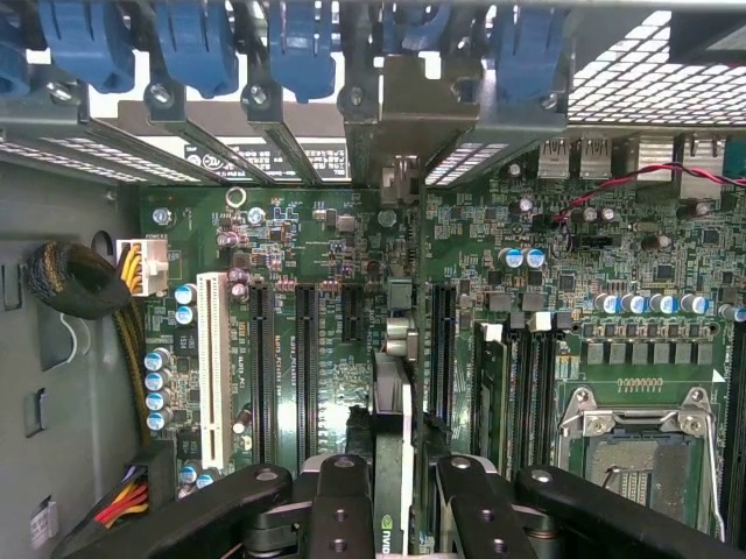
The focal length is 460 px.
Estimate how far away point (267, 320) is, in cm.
20.8
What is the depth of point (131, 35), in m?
0.088
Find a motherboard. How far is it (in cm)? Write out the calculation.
Position in the image: (571, 349)
Endpoints: (146, 327), (729, 361)
Size in the image = sqrt((729 - 146)^2 + (361 - 327)^2) = 584 px
Physical size ≈ 27.3 cm
Depth = focal length * physical size / size in the image = 460 * 27.3 / 584 = 21.5 cm
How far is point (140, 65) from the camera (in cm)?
9.1
